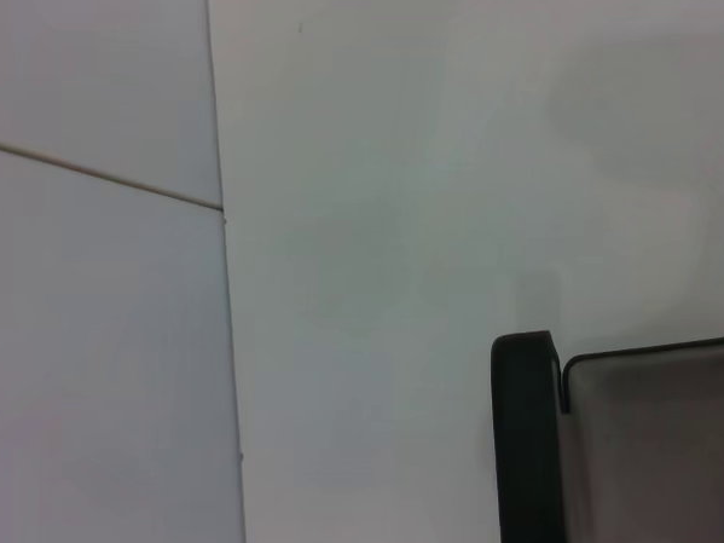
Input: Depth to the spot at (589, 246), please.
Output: 260 mm
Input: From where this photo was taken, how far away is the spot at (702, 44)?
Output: 245 mm
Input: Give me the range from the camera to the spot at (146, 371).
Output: 338 mm
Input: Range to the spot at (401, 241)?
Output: 320 mm
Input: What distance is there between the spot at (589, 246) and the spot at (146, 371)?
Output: 202 mm
